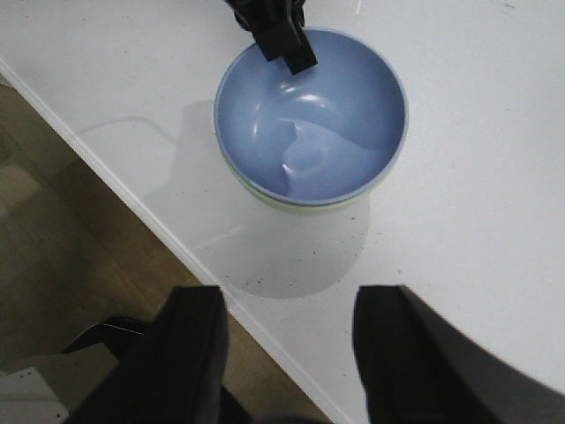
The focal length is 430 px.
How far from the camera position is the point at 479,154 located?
14.71 inches

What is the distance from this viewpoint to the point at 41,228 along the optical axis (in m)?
1.201

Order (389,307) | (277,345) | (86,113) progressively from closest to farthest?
1. (389,307)
2. (277,345)
3. (86,113)

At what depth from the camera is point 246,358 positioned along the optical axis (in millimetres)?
1009

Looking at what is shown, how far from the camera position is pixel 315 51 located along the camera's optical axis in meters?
0.335

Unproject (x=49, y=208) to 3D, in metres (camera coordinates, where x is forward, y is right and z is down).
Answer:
(1.223, -0.641, 0.020)

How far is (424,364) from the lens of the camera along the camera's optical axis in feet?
0.273

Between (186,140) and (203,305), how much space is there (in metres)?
0.301

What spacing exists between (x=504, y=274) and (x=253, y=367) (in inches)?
30.66

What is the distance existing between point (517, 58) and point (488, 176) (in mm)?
134

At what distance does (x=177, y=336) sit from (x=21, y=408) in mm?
674

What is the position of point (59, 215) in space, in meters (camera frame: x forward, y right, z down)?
(1.216, -0.611, 0.037)

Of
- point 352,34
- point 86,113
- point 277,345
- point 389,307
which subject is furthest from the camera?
point 352,34

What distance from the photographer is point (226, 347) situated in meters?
0.108

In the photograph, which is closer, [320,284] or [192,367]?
[192,367]

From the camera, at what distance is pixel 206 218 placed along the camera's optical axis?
35.2cm

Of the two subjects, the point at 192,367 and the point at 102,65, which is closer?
the point at 192,367

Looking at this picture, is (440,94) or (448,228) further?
(440,94)

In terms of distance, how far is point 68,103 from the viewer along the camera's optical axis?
0.398 metres

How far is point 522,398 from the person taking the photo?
0.224 ft

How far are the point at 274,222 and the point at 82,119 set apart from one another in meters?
0.197

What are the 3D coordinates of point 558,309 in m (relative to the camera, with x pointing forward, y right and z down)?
(0.322, 0.205, 0.079)

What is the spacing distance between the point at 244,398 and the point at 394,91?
85.8 centimetres
